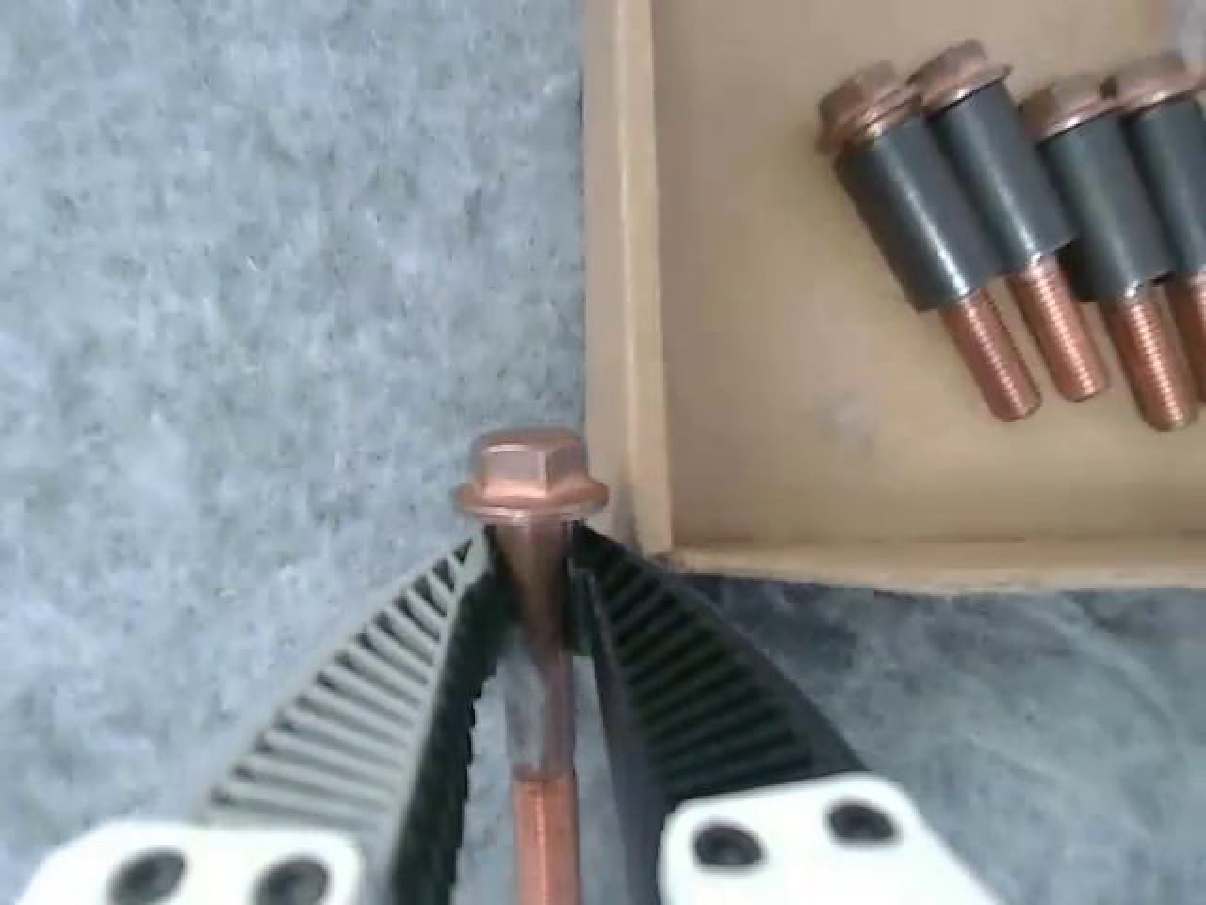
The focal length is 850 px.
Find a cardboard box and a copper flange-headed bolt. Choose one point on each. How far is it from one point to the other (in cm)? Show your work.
Cardboard box: pixel (788, 425), depth ≈ 17.9 cm
Copper flange-headed bolt: pixel (894, 170), depth ≈ 17.5 cm
Offset across the image ≈ 5.6 cm
Depth offset = 17.9 - 17.5 = 0.4 cm
Total distance = √(offset across the image² + depth offset²) = √(5.6² + 0.4²) = 5.6 cm
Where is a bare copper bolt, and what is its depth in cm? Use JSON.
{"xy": [534, 489], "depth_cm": 11.4}
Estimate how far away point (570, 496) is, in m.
0.115
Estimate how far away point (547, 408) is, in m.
0.171
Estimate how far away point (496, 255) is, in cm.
17.4
